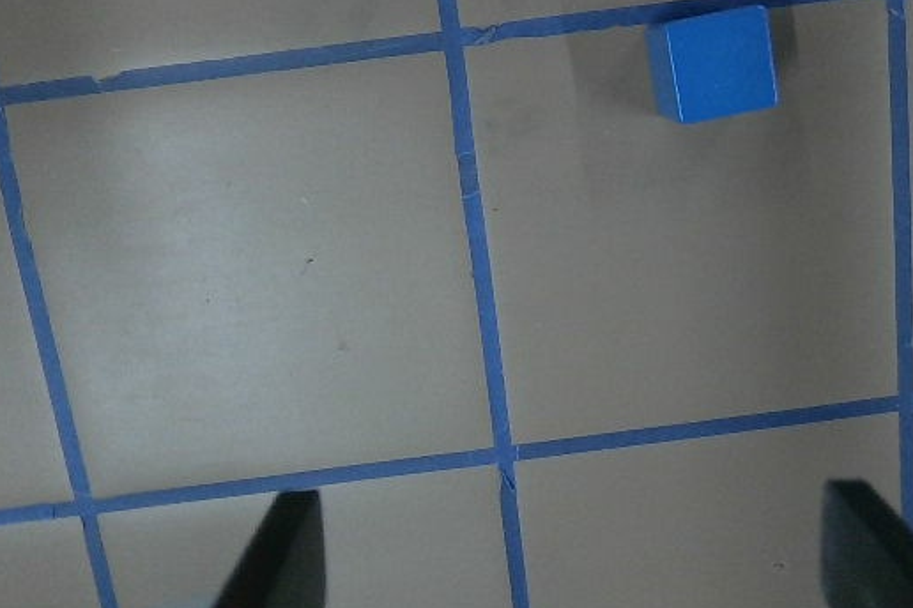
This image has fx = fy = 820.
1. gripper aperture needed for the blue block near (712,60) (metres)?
0.059 metres
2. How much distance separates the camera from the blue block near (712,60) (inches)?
15.4 inches
